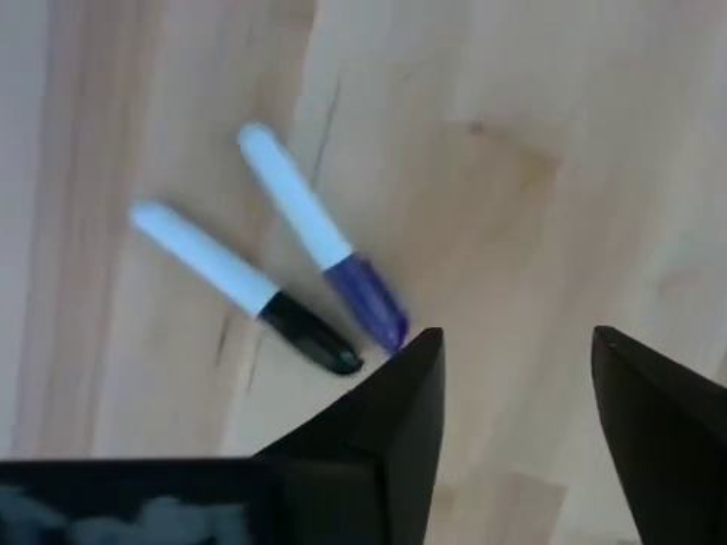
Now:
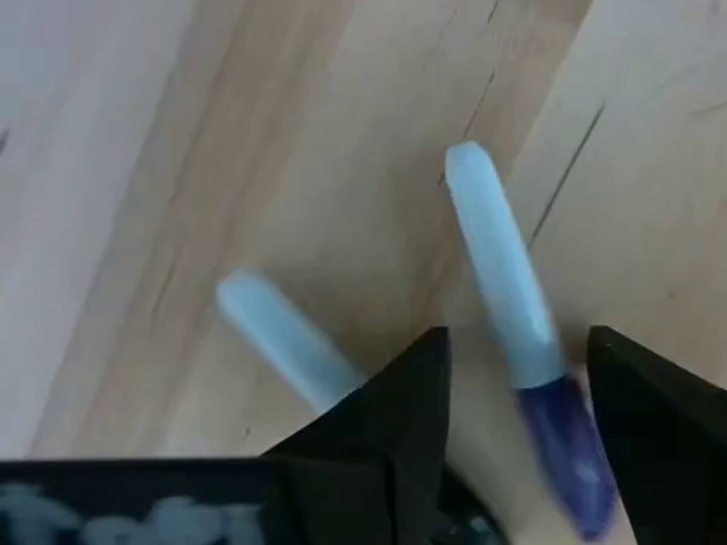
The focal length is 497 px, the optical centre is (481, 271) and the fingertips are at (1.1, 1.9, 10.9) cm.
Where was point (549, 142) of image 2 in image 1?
[311, 110]
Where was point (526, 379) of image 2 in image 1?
[330, 262]
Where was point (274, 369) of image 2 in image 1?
[182, 262]
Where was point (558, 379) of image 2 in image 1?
[347, 259]
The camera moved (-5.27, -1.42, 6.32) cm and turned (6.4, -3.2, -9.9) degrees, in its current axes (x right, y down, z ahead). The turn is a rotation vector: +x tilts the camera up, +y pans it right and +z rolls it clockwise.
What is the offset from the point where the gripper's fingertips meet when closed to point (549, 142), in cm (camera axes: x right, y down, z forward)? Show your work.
Same point in image 1: (311, 110)
Lens distortion: small
Without the rotation = (311, 110) rotated by (-6.4, 3.2, 9.9) degrees = (370, 148)
Parallax in x = 370 − 549 = -179 px
Pixels from centre = 370 − 481 = -111 px
Depth = (focal length × move right − pixels from centre × move ahead) / parallax = (497 × (-5.27) − (-111) × 6.32) / (-179) = (-2619.19 − (-701.52)) / (-179) = -1917.67 / (-179) = 10.7 cm
Right of the camera = (x − centre x) × depth / focal length = (549 − 481) × 10.7 / 497 = 1.5 cm
Down from the camera = (y − centre y) × depth / focal length = (142 − 271) × 10.7 / 497 = -2.8 cm
From the fingertips = (right, down, depth) − fingertips = (1.5, -2.8, 10.7) − (1.1, 1.9, 10.9) = (0.4, -4.7, -0.2) cm
Between the fingers? no
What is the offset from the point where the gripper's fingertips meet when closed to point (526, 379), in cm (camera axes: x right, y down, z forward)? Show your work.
Same point in image 1: (330, 262)
Lens distortion: small
Without the rotation = (330, 262) rotated by (-6.4, 3.2, 9.9) degrees = (359, 294)
Parallax in x = 359 − 526 = -167 px
Pixels from centre = 359 − 481 = -122 px
Depth = (focal length × move right − pixels from centre × move ahead) / parallax = (497 × (-5.27) − (-122) × 6.32) / (-167) = (-2619.19 − (-771.04)) / (-167) = -1848.15 / (-167) = 11.1 cm
Right of the camera = (x − centre x) × depth / focal length = (526 − 481) × 11.1 / 497 = 1.0 cm
Down from the camera = (y − centre y) × depth / focal length = (379 − 271) × 11.1 / 497 = 2.4 cm
From the fingertips = (right, down, depth) − fingertips = (1.0, 2.4, 11.1) − (1.1, 1.9, 10.9) = (-0.1, 0.5, 0.2) cm
Between the fingers? yes
